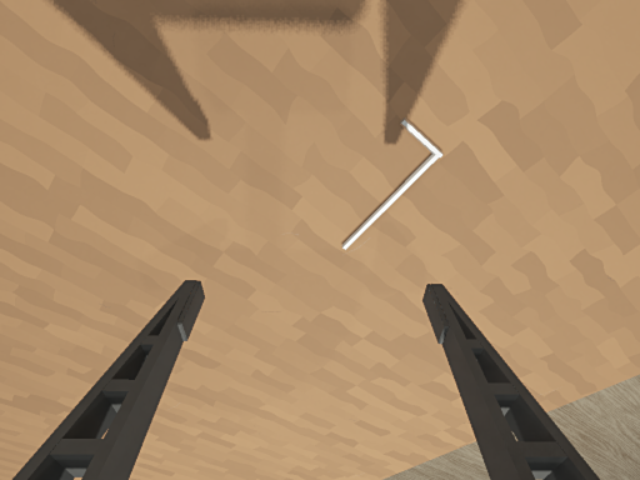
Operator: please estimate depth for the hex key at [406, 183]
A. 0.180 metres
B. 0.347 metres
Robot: A
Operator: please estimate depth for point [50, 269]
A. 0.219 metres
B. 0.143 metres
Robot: A
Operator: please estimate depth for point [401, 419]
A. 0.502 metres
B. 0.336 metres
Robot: B
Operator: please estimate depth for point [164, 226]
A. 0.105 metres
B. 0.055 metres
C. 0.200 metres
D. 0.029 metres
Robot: C
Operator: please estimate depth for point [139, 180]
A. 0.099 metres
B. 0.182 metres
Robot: B
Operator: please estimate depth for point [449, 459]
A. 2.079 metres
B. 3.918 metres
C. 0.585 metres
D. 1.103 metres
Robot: A
